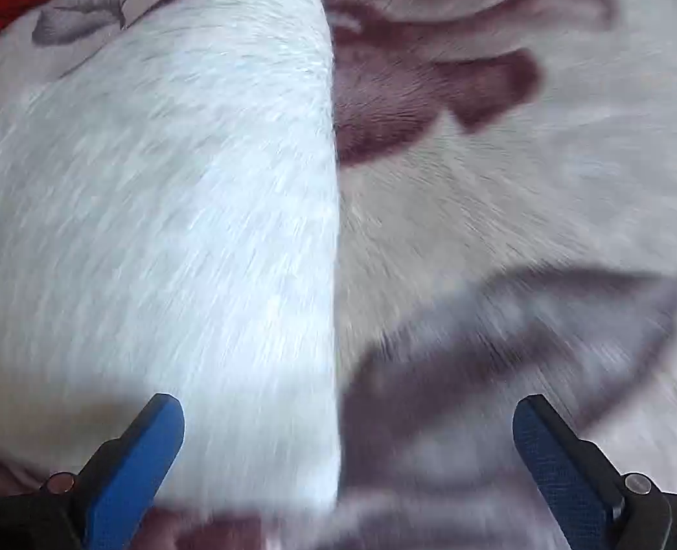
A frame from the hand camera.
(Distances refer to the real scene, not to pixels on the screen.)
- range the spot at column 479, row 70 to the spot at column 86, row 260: 9.0 in
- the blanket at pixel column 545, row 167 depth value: 7.4 in
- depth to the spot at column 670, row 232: 6.4 in
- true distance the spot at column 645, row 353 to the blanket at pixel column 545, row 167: 4.5 in
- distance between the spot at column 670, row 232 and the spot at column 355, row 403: 7.8 in
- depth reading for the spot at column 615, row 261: 6.7 in
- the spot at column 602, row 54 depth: 7.5 in
